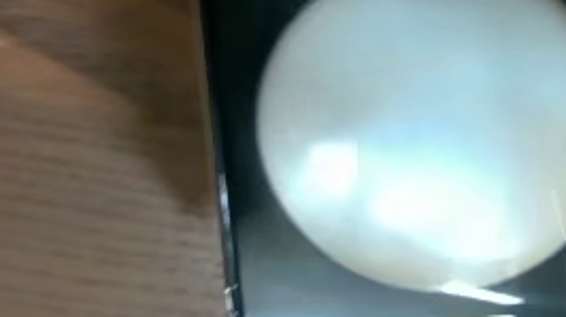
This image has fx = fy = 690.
Operator: Looking at this photo, what's the depth of the spot at pixel (556, 37) (inches)? Round it. Return JSON.
Robot: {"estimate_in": 4}
Operator: Based on this photo, what's the distance between the spot at pixel (309, 92) and the spot at pixel (177, 145) (inches)? Round it. Return JSON.
Robot: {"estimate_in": 1}
Operator: Need depth of the spot at pixel (479, 196) from the camera. Use inches. Round it. Return JSON.
Robot: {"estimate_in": 4}
Operator: i need the depth for the spot at pixel (450, 101)
Use inches. Round it. Return JSON.
Robot: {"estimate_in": 4}
Operator: the spot at pixel (309, 92) further from lens than the spot at pixel (111, 222)
Return JSON.
Robot: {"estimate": false}
Operator: I'm checking: the spot at pixel (84, 9) further than 3 inches from the camera? Return JSON.
Robot: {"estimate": true}
